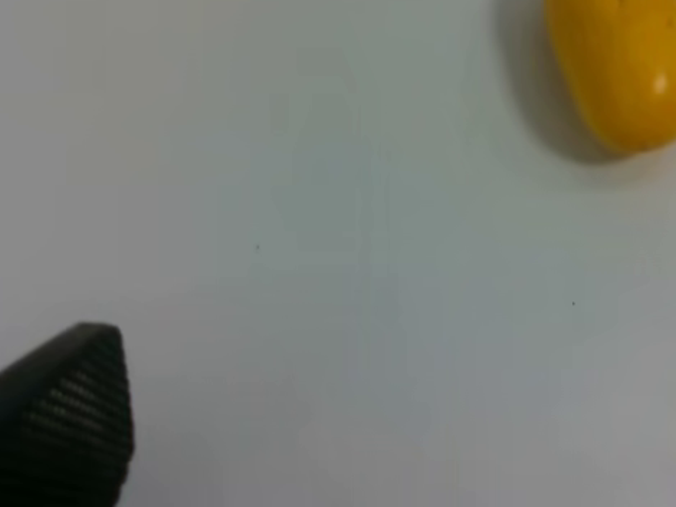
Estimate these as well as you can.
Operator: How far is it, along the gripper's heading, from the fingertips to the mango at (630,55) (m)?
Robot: It's 0.244 meters.
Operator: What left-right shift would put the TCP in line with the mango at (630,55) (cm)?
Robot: For the mango at (630,55): 7.5 centimeters right.
